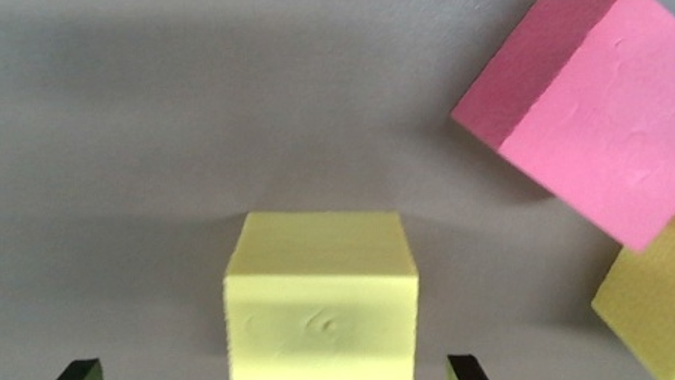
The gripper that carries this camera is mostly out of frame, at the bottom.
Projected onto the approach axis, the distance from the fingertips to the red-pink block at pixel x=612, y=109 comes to 1.0 cm.
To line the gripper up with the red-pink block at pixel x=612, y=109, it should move 9.7 cm to the right and 7.2 cm up.
